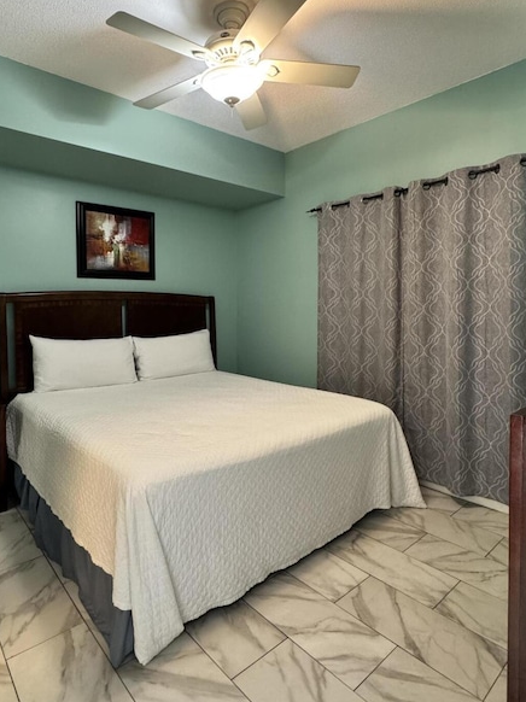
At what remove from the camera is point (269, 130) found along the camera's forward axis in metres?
3.10

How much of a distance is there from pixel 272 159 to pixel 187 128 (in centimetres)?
89

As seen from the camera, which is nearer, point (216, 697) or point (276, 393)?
point (216, 697)

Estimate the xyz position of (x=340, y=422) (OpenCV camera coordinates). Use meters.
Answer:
(0.37, 0.35, 2.11)

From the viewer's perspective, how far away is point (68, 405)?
2.24 m

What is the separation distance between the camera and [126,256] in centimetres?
333

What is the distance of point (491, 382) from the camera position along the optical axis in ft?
8.38

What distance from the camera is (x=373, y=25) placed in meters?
1.92

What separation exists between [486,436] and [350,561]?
1.17 meters

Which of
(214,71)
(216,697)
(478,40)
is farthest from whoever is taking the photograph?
(478,40)

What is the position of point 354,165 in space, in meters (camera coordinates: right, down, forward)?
(0.69, -1.45, 3.11)

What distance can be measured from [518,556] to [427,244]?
2.14 meters

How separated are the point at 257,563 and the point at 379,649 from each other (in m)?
0.51

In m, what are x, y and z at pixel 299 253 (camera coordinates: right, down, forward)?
(0.31, -0.88, 3.61)

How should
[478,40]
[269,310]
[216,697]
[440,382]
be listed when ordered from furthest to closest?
[269,310]
[440,382]
[478,40]
[216,697]

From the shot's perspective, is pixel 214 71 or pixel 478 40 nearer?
pixel 214 71

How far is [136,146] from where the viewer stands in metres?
2.59

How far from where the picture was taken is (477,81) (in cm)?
248

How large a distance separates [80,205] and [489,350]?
3.05 m

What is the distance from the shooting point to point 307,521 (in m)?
1.98

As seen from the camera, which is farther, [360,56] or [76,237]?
[76,237]

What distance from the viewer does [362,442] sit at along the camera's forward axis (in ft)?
7.32

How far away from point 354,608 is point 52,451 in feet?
4.89
